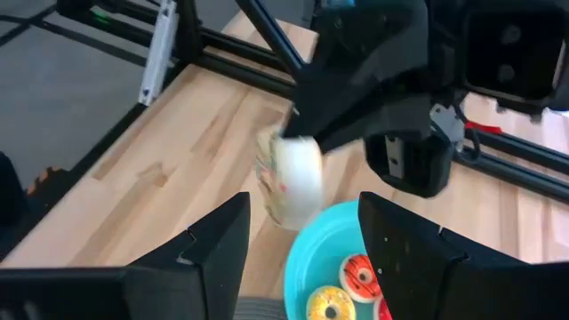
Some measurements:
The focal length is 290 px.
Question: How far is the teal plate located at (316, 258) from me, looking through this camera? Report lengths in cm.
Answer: 32.4 centimeters

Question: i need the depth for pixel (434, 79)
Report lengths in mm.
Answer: 146 millimeters

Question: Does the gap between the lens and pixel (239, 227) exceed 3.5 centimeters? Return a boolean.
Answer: True

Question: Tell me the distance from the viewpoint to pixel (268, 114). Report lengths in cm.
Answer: 44.0 centimeters

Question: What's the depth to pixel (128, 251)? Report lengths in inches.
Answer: 12.5 inches

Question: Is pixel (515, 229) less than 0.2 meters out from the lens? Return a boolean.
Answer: False

